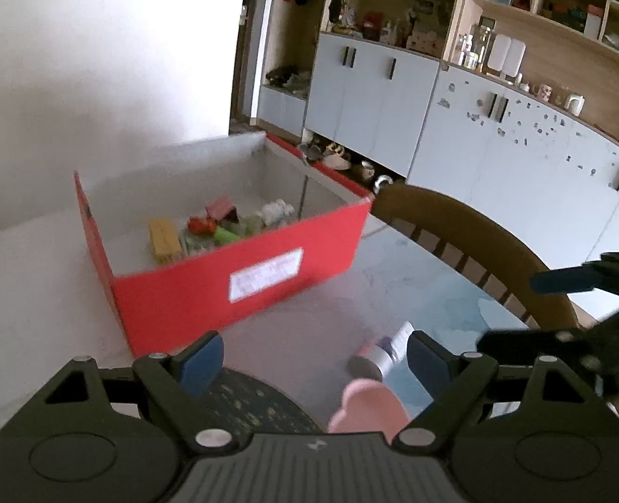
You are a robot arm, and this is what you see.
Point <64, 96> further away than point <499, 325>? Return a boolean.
true
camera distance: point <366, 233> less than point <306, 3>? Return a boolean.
true
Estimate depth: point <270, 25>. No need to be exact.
The camera is 2.40 m from point <270, 25>.
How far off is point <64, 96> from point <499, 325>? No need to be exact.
Straight line: 1.17 m.
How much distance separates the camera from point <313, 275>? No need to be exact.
That's 0.37 m.
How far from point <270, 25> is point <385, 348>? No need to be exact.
roughly 2.90 m
